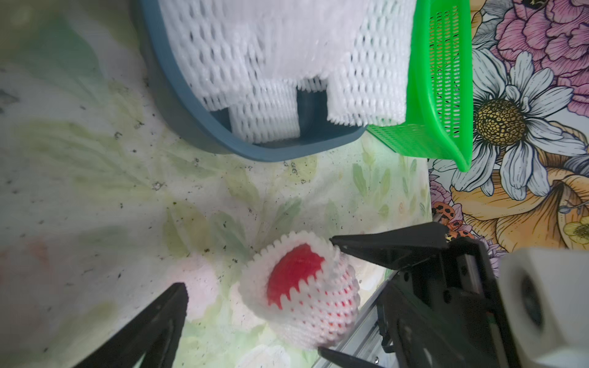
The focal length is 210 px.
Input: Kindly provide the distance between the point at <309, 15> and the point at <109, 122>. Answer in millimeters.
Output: 115 millimeters
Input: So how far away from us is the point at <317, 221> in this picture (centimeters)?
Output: 21.9 centimeters
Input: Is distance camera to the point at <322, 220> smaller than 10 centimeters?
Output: No
